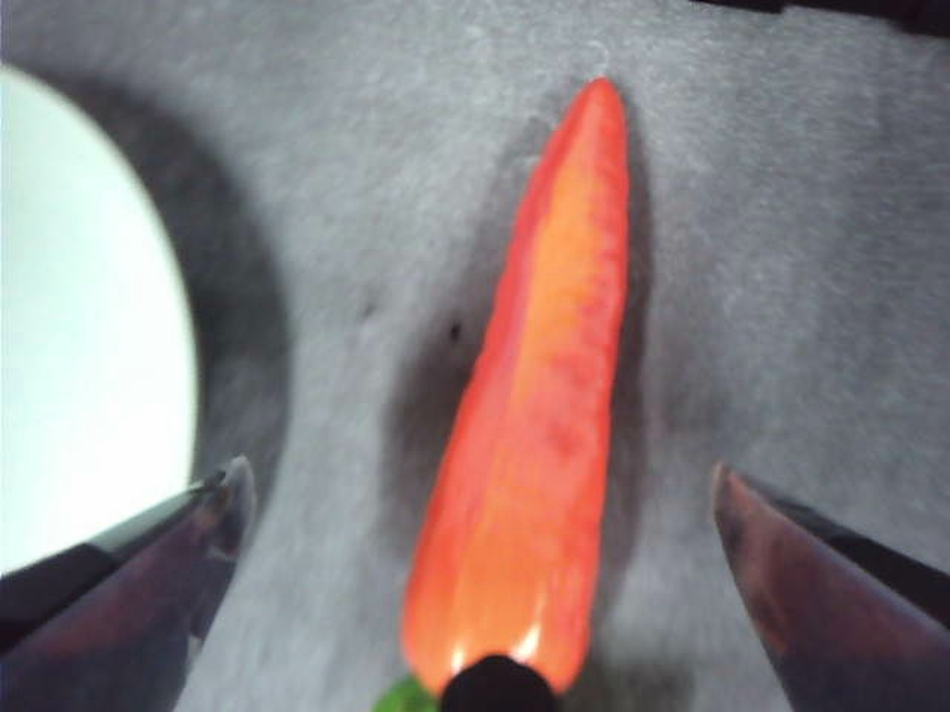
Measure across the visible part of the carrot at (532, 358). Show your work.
Physical size ~ 12.4 cm
Edges: (491, 655), (567, 111)
Size in pixels = sqrt((567 - 491)**2 + (655 - 111)**2) = 549 px
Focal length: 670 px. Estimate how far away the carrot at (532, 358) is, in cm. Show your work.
Depth = focal length * physical size / size in pixels = 670 * 12.4 / 549 = 15.1 cm
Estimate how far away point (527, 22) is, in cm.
18.1
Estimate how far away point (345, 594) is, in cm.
16.8
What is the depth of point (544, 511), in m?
0.132
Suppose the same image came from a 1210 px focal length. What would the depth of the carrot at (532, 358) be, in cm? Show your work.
Depth = focal length * physical size / size in pixels = 1210 * 12.4 / 549 = 27.3 cm
